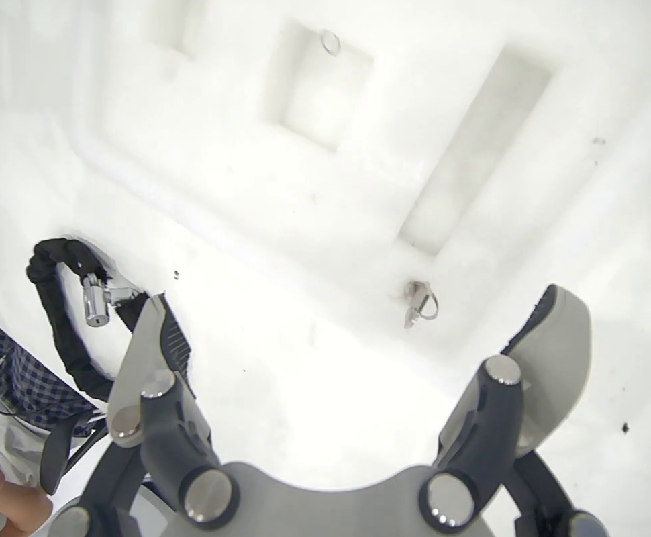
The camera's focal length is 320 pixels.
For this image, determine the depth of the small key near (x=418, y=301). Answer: Somewhere near 16.8 cm.
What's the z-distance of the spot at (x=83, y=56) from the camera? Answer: Somewhere near 20.7 cm.
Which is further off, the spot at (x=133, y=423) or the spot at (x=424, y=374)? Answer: the spot at (x=424, y=374)
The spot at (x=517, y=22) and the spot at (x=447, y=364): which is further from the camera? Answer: Probably the spot at (x=447, y=364).
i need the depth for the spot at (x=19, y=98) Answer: Around 29.9 cm.
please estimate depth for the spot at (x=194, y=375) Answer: Estimated at 33.5 cm.
